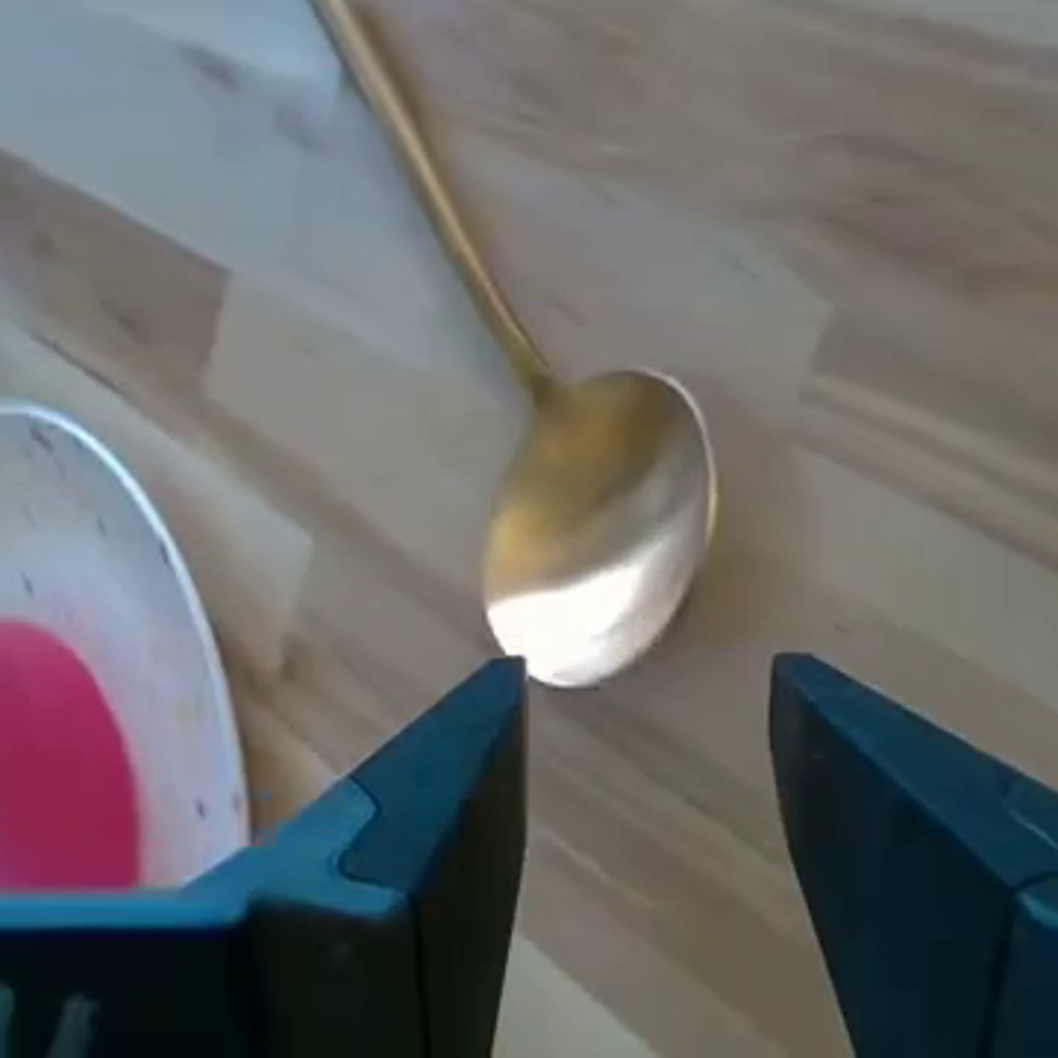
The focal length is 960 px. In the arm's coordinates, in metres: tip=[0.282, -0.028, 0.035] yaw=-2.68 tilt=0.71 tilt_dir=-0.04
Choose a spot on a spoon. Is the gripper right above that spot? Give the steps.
Spoon: pixel (598, 542)
Spot straight below the gripper: (807, 647)
Offset right in the image ≈ -0.035 m
Offset up in the image ≈ 0.015 m
Image right, in the arm's axes = (cos(yaw), sin(yaw)) = (cos(-2.68), sin(-2.68)) = (-0.895, -0.445)
Image up, in the arm's axes = (-sin(yaw), cos(yaw)) = (0.445, -0.895)
Move = offset right × image right + offset up × image up = -0.035 × (-0.895, -0.445) + 0.015 × (0.445, -0.895) = (0.038, 0.002) m
New position = tip + move = (0.282, -0.028) + (0.038, 0.002) = (0.320, -0.026) m
Distance to move = √(0.038² + 0.002²) = 0.038 m
Lined up (within 0.02 m)? 0.038 ≥ 0.02, so no
